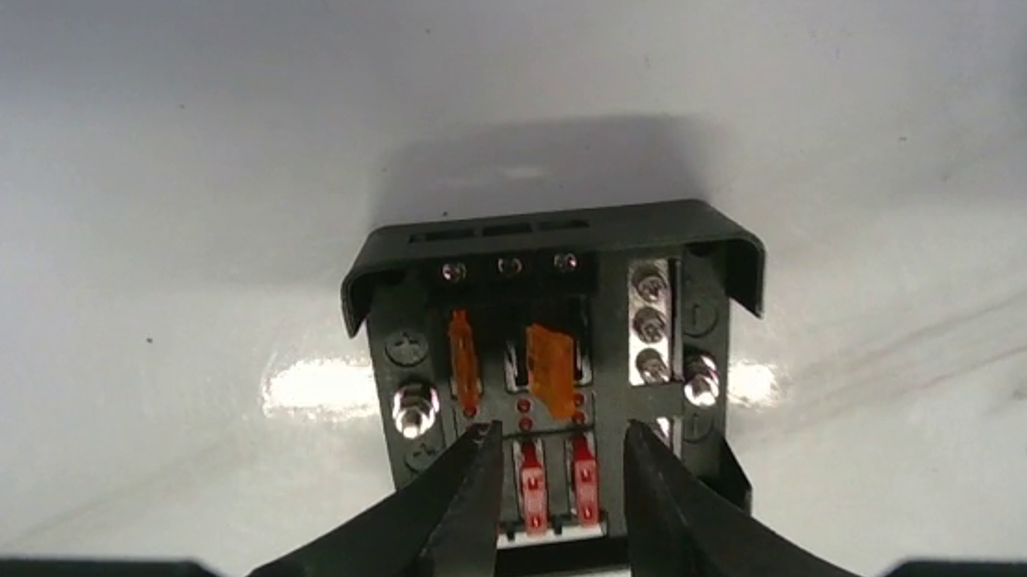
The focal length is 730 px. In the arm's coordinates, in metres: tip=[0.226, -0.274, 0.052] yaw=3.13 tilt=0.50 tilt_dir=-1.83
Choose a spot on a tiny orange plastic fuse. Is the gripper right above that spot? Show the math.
Tiny orange plastic fuse: at (547, 348)
Where the gripper would land: (523, 388)
Offset right in the image ≈ 0.006 m
Offset up in the image ≈ 0.011 m
Image right, in the arm's axes = (cos(yaw), sin(yaw)) = (cos(3.13), sin(3.13)) = (-1.000, 0.012)
Image up, in the arm's axes = (-sin(yaw), cos(yaw)) = (-0.012, -1.000)
Move = offset right × image right + offset up × image up = 0.006 × (-1.000, 0.012) + 0.011 × (-0.012, -1.000) = (-0.006, -0.011) m
Goal = tip + move = (0.226, -0.274) + (-0.006, -0.011) = (0.220, -0.285) m
Distance to move = √((-0.006)² + (-0.011)²) = 0.013 m
Lined up (within 0.02 m)? 0.013 < 0.02, so yes
